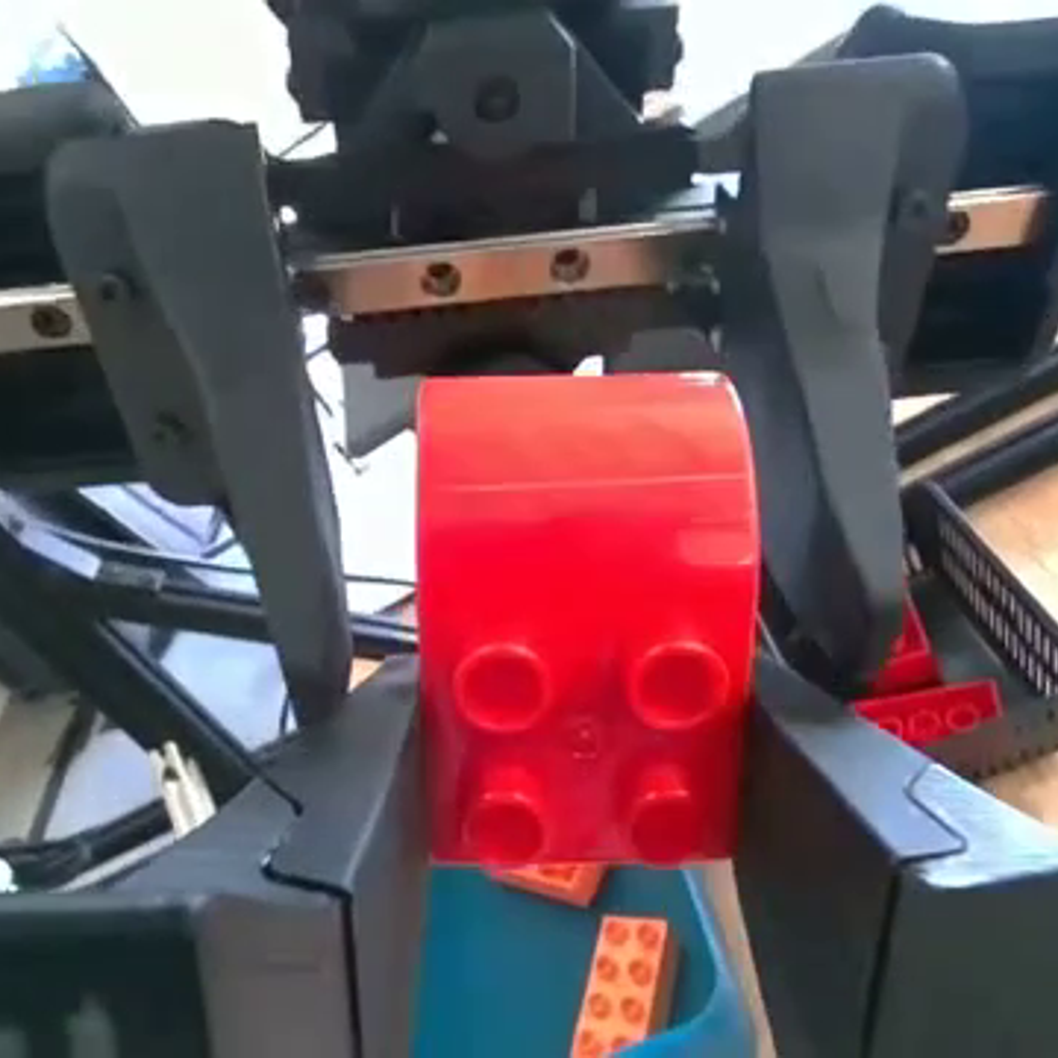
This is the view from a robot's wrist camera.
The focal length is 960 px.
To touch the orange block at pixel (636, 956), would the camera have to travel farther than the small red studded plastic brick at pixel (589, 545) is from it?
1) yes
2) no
1)
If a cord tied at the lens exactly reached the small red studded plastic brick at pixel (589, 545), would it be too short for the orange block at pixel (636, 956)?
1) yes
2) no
1)
